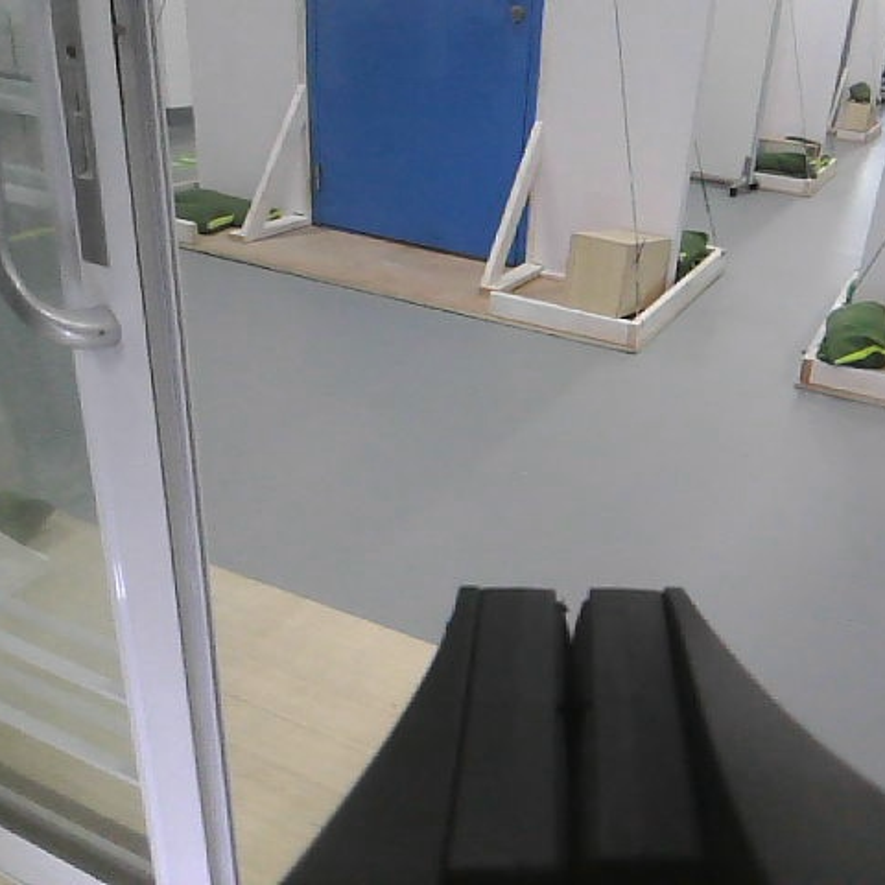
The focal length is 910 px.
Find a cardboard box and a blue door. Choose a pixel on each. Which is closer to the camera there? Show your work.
Cardboard box: at (618, 271), depth: about 286.5 cm
Blue door: at (421, 120), depth: about 344.7 cm
Compare the depths: 286.5 < 344.7
Answer: cardboard box
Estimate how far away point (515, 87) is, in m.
3.260
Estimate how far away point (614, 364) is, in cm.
278.6
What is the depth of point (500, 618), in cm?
10.1
